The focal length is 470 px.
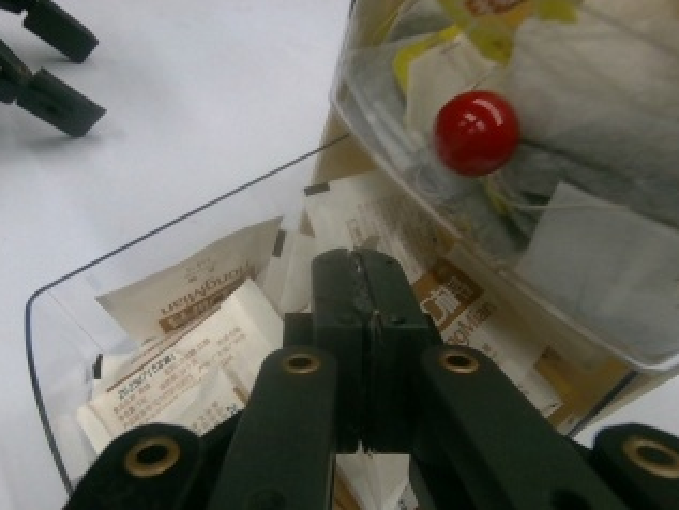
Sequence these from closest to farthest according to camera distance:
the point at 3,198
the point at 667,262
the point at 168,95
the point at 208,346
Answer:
1. the point at 667,262
2. the point at 208,346
3. the point at 3,198
4. the point at 168,95

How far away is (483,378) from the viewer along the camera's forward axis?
0.231 feet

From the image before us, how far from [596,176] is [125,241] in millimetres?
208

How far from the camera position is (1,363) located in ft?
0.579

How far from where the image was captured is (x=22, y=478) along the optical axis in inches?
6.12

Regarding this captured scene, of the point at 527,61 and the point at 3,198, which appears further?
the point at 3,198

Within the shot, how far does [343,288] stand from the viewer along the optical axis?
0.099m

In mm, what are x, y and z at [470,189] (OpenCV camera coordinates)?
(31, -16, 115)

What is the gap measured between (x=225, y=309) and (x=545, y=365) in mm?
110

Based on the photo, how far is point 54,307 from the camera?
0.642 feet

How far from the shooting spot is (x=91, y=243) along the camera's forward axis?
8.76 inches

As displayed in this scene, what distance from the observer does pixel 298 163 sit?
0.568 ft

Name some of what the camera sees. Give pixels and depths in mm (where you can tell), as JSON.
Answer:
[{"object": "red knob", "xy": [478, 131], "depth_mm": 93}, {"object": "clear tea-bag box", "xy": [71, 309]}]

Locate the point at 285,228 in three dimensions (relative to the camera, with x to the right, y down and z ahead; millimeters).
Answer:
(-20, -10, 170)

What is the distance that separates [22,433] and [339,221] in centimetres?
14.2

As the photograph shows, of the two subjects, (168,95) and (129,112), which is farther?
(168,95)

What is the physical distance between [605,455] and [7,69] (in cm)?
27.9

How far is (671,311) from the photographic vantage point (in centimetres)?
9.7
